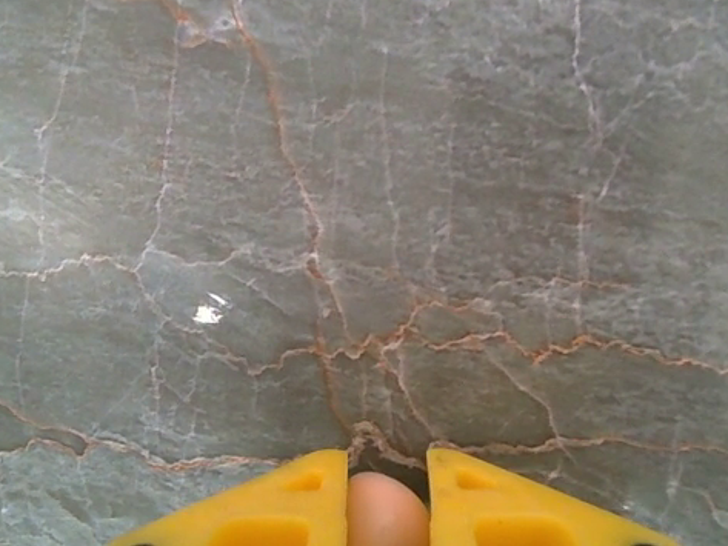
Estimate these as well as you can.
Depth of the bud at 388,522 from the viewer? Round it.
9cm
Depth order question: does the spot at 173,74 come after the spot at 177,522 going away from the camera?
yes
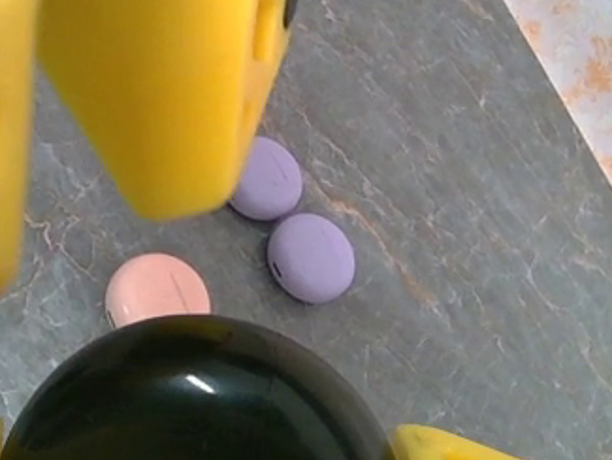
Depth of the pink case at 157,291 from the viewer? Round it.
33cm
Depth order question: does the lilac case at 264,180 come after the spot at 588,16 going away from the camera?
no
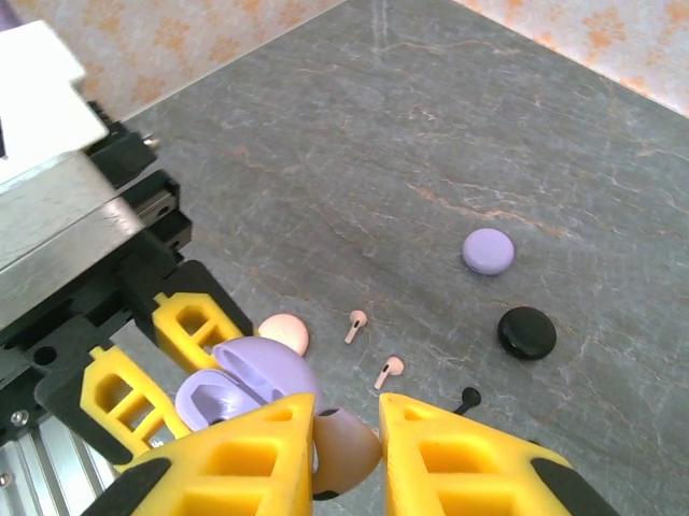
Depth of the black case at 528,333 from the viewer? Round it.
37cm
Depth order question: does the small bud at 346,449 come after the counter at 431,129 going away from the camera?
no
